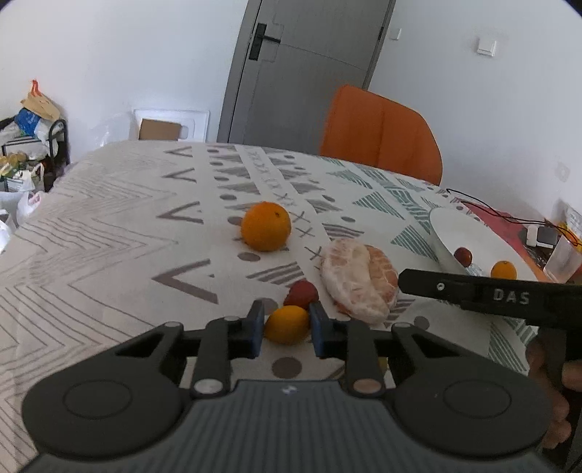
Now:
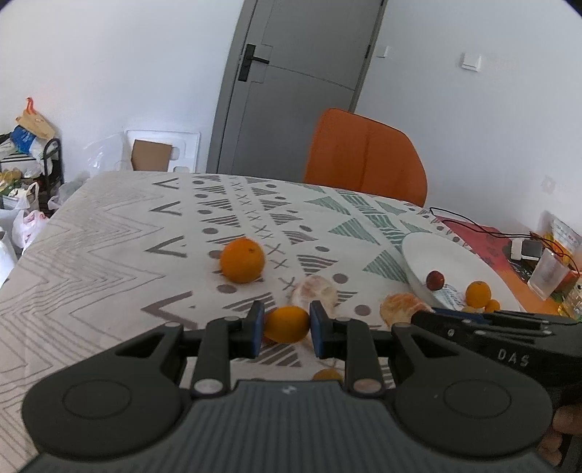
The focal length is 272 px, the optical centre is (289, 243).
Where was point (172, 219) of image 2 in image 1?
[186, 185]
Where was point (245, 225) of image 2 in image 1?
[265, 193]
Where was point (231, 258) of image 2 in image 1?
[253, 223]
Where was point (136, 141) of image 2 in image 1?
[144, 120]
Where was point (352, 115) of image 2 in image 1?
[366, 93]
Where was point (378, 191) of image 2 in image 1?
[394, 168]
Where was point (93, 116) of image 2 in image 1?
[99, 96]
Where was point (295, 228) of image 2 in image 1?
[318, 197]
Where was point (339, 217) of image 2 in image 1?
[361, 190]
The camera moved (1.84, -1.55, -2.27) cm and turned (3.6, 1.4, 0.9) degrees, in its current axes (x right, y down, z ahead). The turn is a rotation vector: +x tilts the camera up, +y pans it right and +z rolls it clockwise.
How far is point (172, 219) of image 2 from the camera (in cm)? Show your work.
In image 1: (186, 185)
Lens distortion: too large to triangulate
Depth by eye ≈ 30.1 cm
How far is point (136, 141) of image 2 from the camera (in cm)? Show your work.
In image 1: (144, 120)
Lens distortion: too large to triangulate
Depth by eye ≈ 130.2 cm
